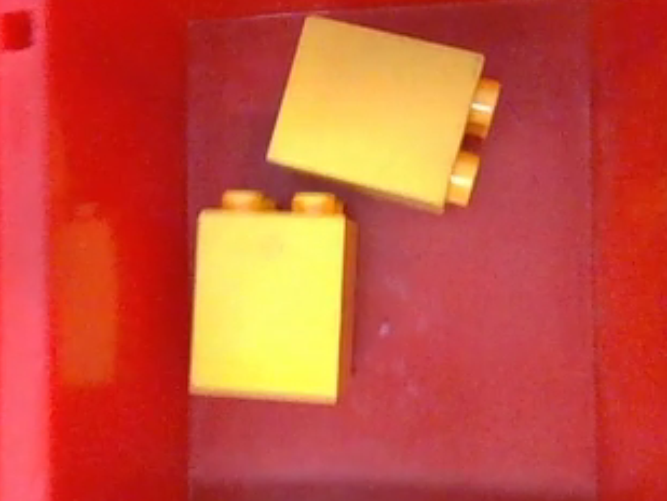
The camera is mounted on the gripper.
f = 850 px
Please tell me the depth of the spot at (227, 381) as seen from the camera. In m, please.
0.177 m
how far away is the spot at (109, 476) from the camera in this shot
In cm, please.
16.0 cm
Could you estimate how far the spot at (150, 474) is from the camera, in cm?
18.3 cm
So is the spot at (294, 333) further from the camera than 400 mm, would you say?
no
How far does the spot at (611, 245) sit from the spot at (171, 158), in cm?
10.0 cm
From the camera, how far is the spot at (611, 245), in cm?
18.2 cm
